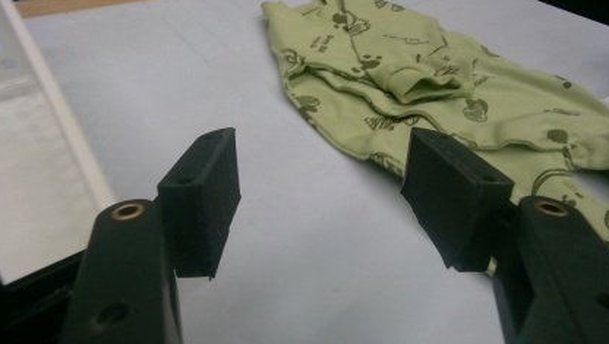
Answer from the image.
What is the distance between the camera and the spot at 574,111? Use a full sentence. The spot at 574,111 lies at roughly 28.6 centimetres from the camera.
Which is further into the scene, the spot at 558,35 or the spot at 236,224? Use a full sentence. Of the spot at 558,35 and the spot at 236,224, the more distant from the viewpoint is the spot at 558,35.
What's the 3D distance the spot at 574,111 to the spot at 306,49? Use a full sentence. The direct distance between the spot at 574,111 and the spot at 306,49 works out to 25.2 centimetres.
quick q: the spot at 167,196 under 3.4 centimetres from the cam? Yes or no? no
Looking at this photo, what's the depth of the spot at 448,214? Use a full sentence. In camera coordinates, the spot at 448,214 has a depth of 8.5 centimetres.
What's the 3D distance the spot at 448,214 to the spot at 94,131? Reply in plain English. Straight-line distance, the spot at 448,214 to the spot at 94,131: 23.4 centimetres.
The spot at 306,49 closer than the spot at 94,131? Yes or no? no
